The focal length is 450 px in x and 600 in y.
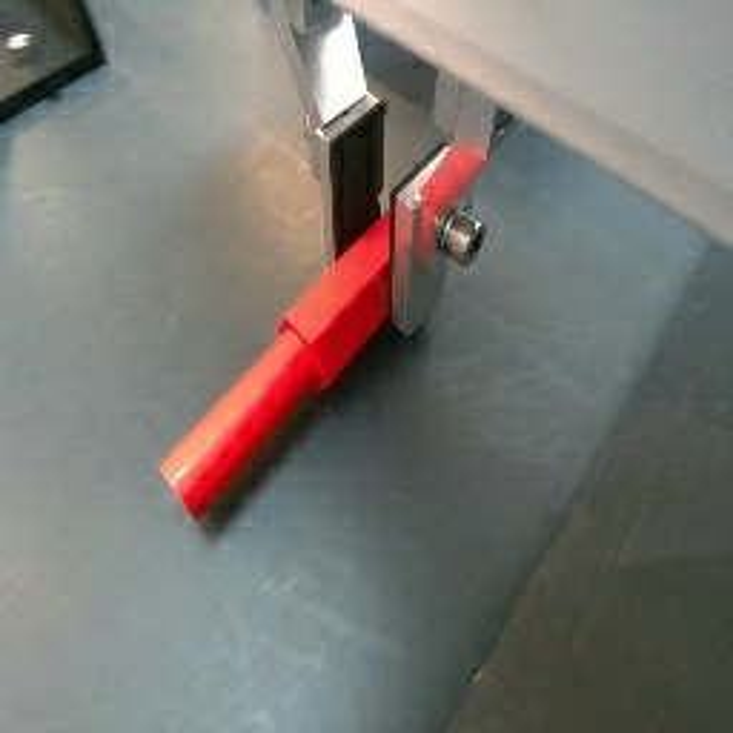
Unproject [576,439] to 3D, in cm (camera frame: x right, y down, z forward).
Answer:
(6.6, 1.7, 13.5)

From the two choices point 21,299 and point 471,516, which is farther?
point 21,299

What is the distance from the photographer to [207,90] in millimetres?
222

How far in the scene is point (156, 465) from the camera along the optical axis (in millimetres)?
135

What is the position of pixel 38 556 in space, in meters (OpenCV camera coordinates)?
(-0.089, 0.040, 0.124)

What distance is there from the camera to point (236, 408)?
0.132 meters

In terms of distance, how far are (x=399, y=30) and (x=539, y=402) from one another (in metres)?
0.096

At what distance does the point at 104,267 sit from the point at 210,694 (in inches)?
4.94

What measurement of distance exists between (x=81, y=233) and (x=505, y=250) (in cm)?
16.9

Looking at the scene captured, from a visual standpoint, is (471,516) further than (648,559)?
Yes

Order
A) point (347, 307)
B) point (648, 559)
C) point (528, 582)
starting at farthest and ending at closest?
1. point (347, 307)
2. point (528, 582)
3. point (648, 559)

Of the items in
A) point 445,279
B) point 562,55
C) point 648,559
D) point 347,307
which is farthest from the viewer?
point 445,279

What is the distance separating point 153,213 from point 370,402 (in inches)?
4.45

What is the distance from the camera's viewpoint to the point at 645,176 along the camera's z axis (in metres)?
0.060

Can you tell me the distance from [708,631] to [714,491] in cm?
2.6

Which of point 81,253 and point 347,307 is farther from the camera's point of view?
point 81,253

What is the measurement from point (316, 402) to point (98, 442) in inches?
2.70

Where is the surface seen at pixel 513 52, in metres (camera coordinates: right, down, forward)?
(0.023, -0.035, 0.067)

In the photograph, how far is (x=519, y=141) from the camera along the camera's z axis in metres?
0.197

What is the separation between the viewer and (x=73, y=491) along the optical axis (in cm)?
13.2

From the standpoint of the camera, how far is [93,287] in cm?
16.7

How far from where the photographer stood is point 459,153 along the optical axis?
0.395 feet

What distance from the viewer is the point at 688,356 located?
0.417 feet
